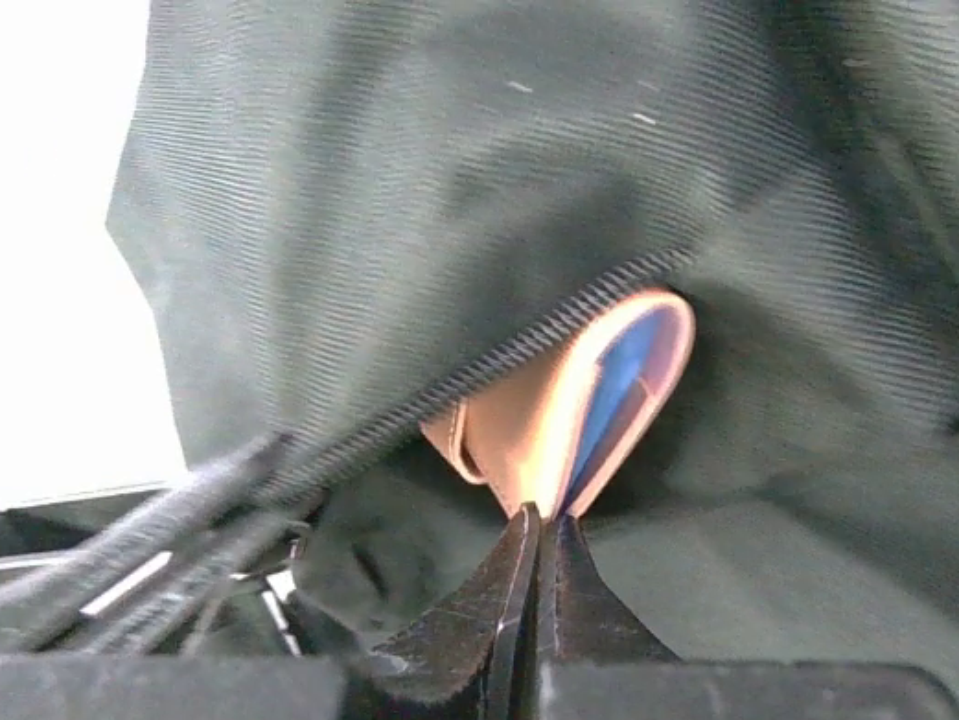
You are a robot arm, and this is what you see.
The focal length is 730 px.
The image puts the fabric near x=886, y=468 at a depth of 17.0 cm.
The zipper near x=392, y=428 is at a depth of 13.5 cm.
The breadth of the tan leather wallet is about 2.8 cm.
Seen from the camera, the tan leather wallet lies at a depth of 13.7 cm.
